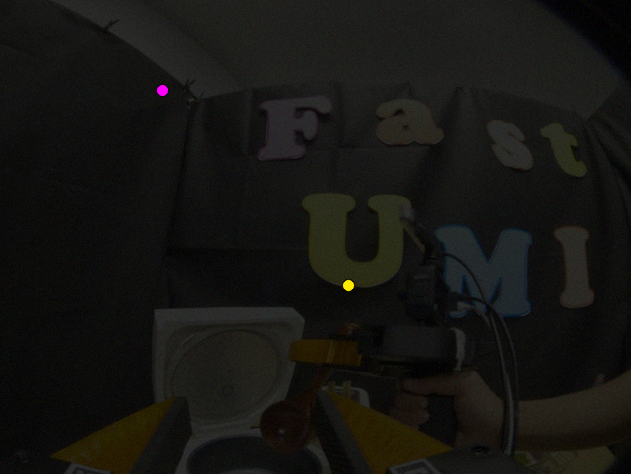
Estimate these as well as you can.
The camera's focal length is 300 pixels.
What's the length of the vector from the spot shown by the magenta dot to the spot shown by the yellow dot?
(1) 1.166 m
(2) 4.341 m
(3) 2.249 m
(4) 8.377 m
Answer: 1
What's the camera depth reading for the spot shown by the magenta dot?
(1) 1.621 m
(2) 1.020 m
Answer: 2
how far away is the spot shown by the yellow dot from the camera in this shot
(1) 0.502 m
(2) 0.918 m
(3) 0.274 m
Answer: 2
